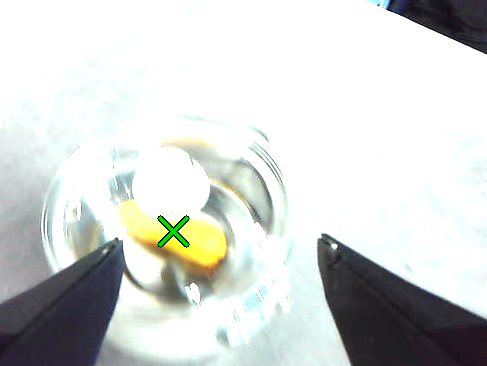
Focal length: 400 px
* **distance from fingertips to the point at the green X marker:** 30.1 cm
